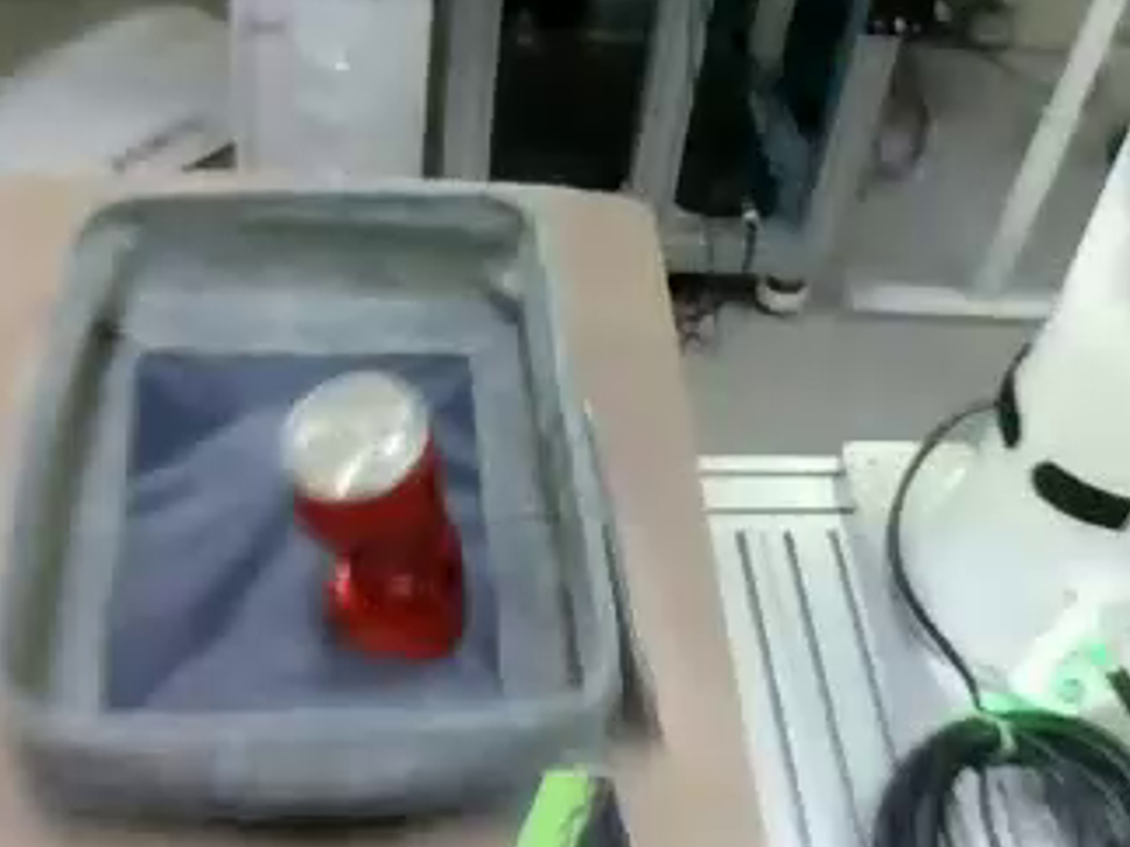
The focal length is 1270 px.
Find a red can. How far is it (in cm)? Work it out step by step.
Position in the image: (358, 432)
Edge pixels: (311, 535), (444, 504)
Span in the image = √((444 - 311)² + (535 - 504)²) = 137 px
Real span ≈ 4.8 cm
Depth = focal length · real span / span in the image = 1270 · 4.8 / 137 = 44.5 cm
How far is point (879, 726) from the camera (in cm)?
69.1
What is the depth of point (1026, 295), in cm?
214.9
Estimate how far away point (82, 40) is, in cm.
211.3
